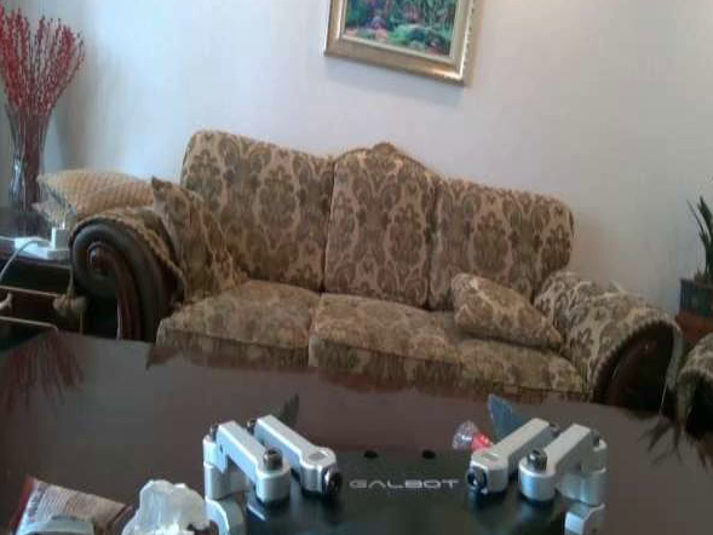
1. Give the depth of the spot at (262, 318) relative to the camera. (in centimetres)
146.0
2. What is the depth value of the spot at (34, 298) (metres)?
1.466
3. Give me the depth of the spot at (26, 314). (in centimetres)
147.7
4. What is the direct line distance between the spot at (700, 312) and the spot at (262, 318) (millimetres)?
2406
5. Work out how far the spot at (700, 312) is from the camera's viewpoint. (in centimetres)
215.3
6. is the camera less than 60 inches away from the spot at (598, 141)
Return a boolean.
false
